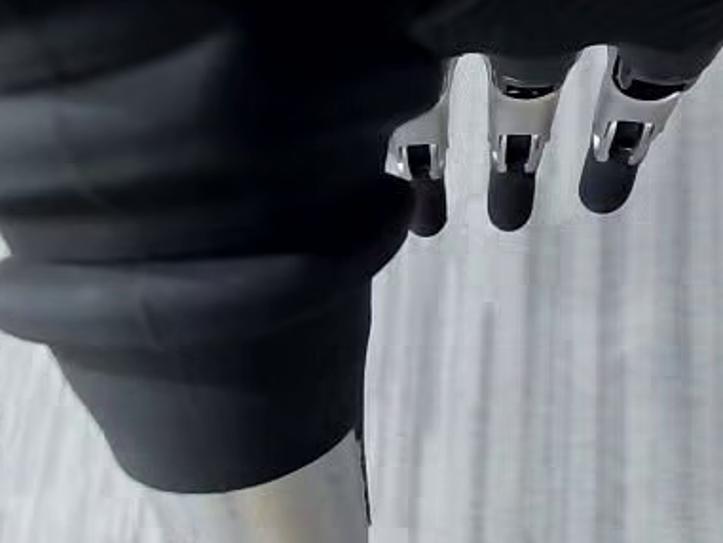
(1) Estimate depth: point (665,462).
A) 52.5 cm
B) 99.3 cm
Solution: A)
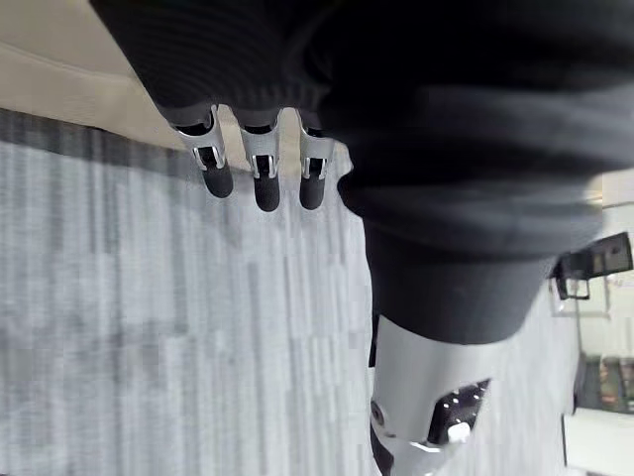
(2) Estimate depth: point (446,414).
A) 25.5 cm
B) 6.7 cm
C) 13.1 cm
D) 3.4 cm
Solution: B)
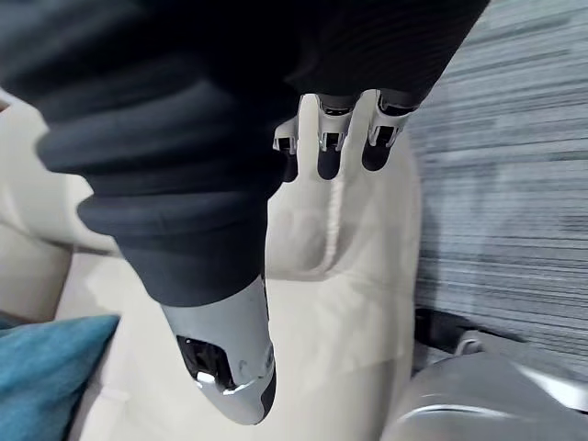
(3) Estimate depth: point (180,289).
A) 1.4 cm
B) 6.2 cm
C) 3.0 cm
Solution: B)
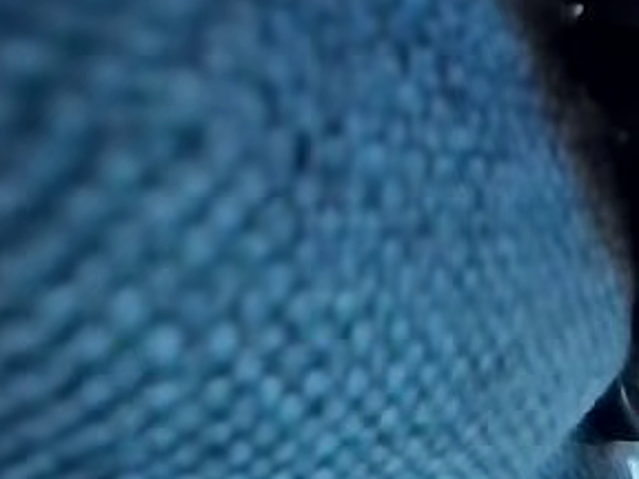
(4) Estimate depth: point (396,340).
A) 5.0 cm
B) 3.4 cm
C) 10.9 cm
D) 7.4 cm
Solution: D)
